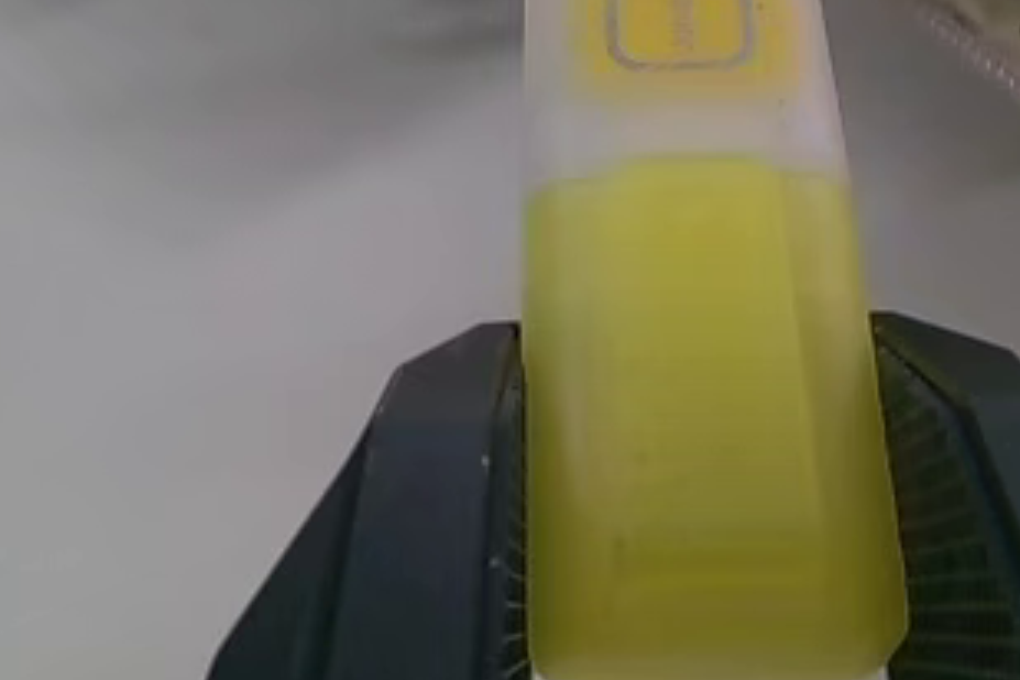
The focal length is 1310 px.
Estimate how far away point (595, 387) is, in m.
0.087
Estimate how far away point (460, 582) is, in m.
0.065
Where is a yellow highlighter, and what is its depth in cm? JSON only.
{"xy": [708, 457], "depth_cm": 8.4}
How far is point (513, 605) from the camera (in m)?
0.070
